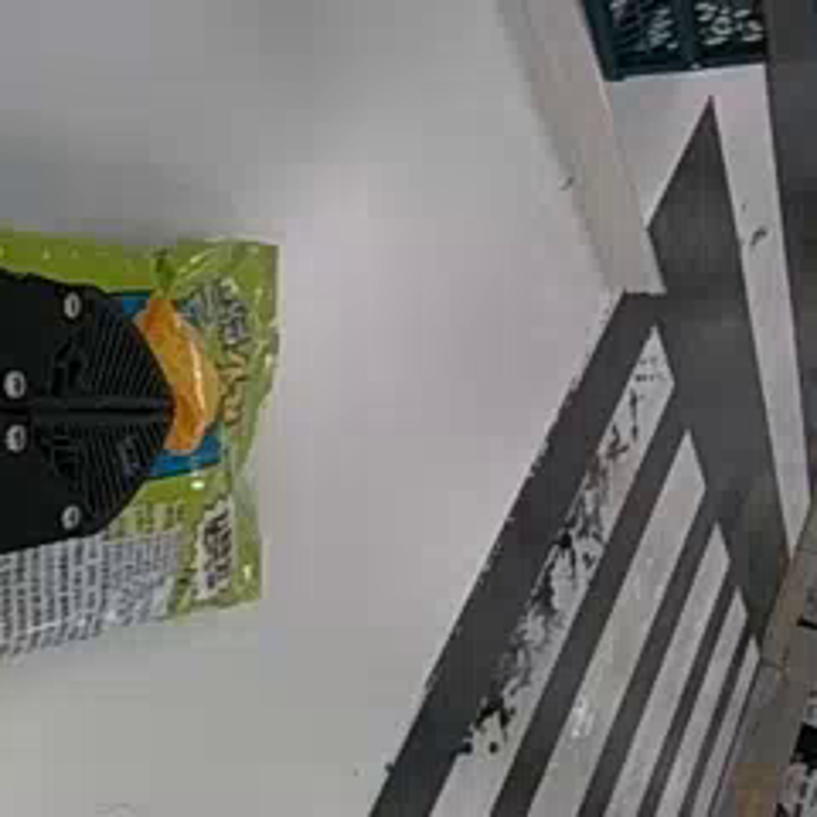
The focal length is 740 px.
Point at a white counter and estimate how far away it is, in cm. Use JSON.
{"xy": [393, 423], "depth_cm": 46.4}
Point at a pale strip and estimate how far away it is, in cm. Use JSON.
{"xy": [577, 144], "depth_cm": 54.7}
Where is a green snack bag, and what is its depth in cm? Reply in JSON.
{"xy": [239, 308], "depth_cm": 31.5}
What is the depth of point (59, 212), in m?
0.28
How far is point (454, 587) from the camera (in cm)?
55.2
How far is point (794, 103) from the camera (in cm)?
362.3
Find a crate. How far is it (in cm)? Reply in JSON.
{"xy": [624, 42], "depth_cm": 56.1}
